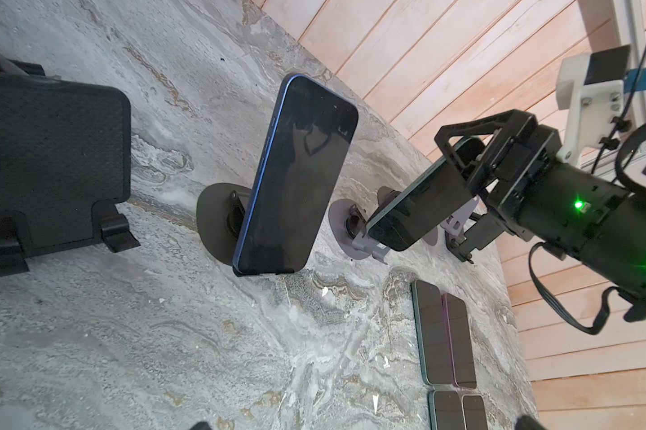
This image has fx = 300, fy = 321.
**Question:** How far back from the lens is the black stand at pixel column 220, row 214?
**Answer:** Approximately 0.274 m.

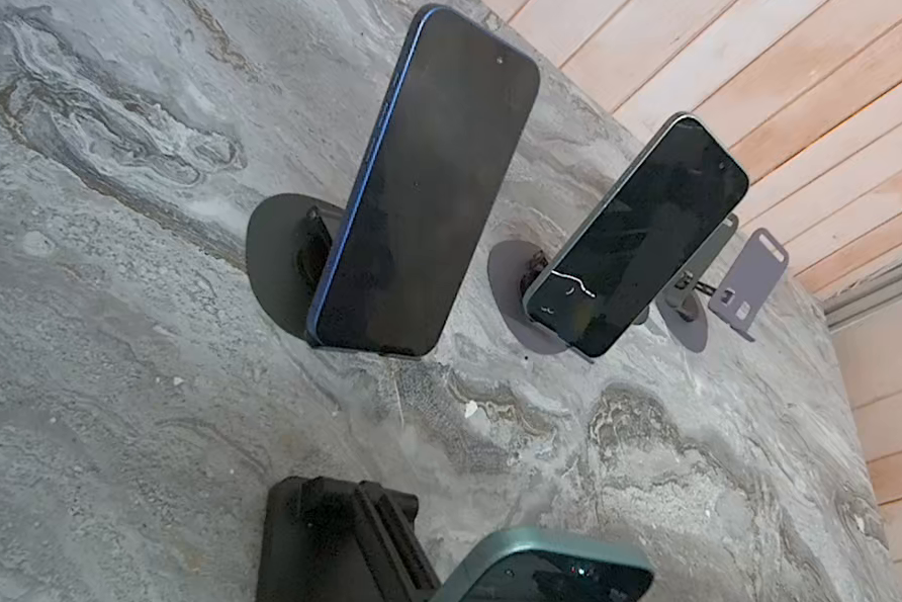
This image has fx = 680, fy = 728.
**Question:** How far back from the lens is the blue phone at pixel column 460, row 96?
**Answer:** Approximately 0.287 m.

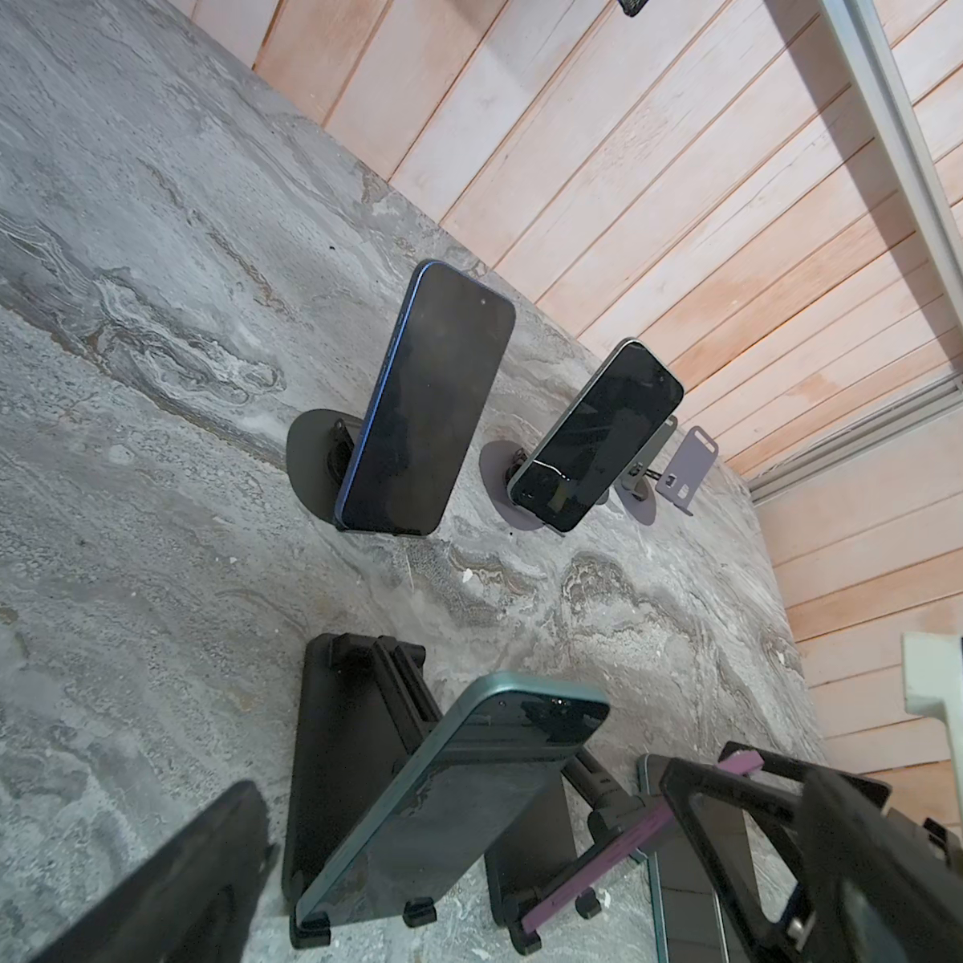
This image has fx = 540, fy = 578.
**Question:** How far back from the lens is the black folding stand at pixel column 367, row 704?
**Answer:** Approximately 0.292 m.

